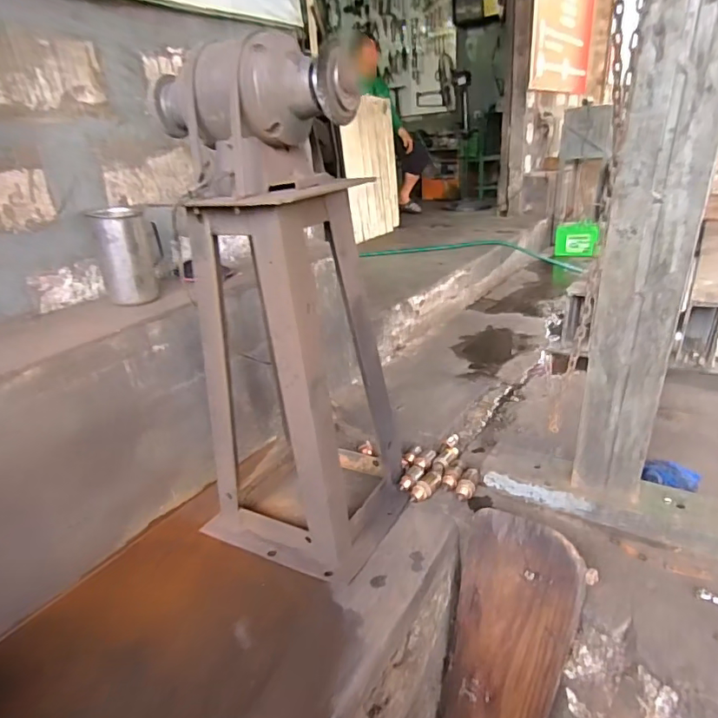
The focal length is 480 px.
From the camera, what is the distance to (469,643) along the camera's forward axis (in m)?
1.067

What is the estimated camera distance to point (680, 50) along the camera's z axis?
0.745 m

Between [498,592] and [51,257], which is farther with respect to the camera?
[51,257]

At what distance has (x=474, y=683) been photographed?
105.4 cm

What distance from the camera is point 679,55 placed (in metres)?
0.747

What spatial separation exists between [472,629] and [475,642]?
0.029 metres

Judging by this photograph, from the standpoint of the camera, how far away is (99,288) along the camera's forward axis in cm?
120.8

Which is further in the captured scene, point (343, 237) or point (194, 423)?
point (194, 423)

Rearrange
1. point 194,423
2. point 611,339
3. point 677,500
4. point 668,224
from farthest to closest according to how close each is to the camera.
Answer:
point 194,423 > point 677,500 > point 611,339 > point 668,224

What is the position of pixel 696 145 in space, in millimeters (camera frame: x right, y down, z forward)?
(532, -329, 768)

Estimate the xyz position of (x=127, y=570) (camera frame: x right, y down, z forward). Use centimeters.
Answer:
(-51.4, 48.0, 106.6)

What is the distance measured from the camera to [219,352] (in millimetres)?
1017

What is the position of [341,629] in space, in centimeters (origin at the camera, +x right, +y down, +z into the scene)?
(-3.1, 52.8, 89.3)

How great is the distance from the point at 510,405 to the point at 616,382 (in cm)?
66.7

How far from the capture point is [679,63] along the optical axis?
0.750 m

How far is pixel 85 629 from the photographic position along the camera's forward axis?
93.9cm

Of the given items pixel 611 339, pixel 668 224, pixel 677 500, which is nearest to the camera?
pixel 668 224

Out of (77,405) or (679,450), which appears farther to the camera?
(679,450)

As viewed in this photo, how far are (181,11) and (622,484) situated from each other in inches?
61.16

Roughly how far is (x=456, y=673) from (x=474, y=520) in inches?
15.18

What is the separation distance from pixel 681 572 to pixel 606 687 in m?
0.278

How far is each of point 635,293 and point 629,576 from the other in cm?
56.0

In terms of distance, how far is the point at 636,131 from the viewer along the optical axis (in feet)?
2.637
